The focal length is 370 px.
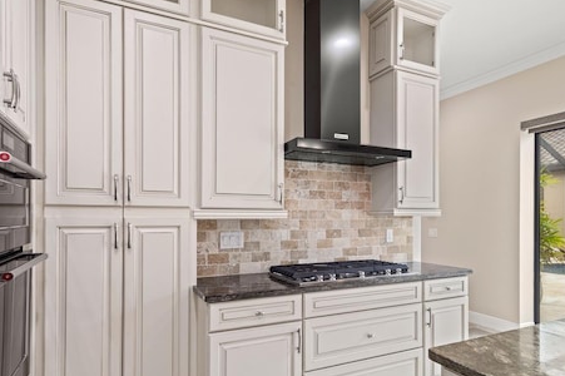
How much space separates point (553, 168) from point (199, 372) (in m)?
3.84

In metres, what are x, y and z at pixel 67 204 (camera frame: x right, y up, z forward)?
(-1.04, -0.09, 1.90)

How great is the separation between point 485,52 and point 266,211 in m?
2.91

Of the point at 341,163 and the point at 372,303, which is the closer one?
the point at 372,303

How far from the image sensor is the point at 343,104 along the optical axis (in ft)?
8.53

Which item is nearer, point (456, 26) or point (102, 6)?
point (102, 6)

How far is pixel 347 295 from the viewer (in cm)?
217

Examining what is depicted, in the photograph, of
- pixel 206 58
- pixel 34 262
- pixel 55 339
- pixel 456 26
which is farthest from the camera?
pixel 456 26

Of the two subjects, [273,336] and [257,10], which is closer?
[273,336]

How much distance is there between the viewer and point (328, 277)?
2.18 meters

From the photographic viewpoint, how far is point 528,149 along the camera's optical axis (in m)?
3.72

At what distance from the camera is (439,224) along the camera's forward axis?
4753mm

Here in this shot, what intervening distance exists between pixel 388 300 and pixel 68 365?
5.92ft

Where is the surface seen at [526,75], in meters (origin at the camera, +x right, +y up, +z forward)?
(2.53, 1.15, 3.68)

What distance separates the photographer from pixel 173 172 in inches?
82.6

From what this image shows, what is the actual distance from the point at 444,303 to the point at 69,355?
7.50 feet

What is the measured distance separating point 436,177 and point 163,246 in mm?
2086

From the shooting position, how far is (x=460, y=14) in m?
3.01

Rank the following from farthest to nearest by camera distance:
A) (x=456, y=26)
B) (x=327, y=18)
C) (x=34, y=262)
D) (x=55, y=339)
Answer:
(x=456, y=26), (x=327, y=18), (x=55, y=339), (x=34, y=262)

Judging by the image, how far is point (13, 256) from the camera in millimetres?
1431

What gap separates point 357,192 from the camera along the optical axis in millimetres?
2924

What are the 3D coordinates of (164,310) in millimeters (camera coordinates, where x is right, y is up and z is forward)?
(-634, -672, 2030)

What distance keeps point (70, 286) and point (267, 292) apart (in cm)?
96
